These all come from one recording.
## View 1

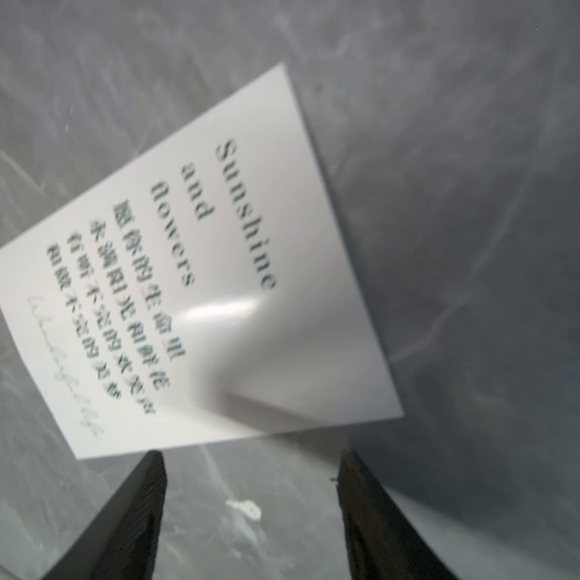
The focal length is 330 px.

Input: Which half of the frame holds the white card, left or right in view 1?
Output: left
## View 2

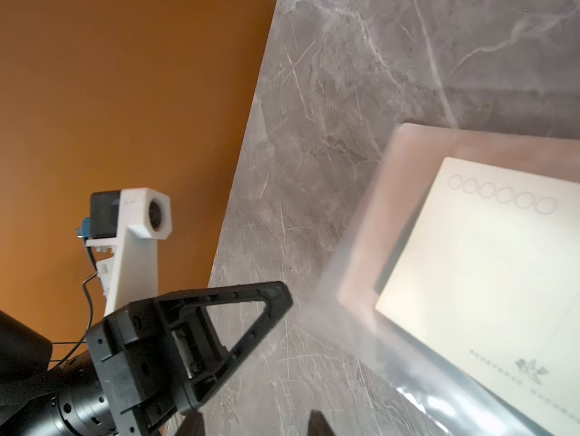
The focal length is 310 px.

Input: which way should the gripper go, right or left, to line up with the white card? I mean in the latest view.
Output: right
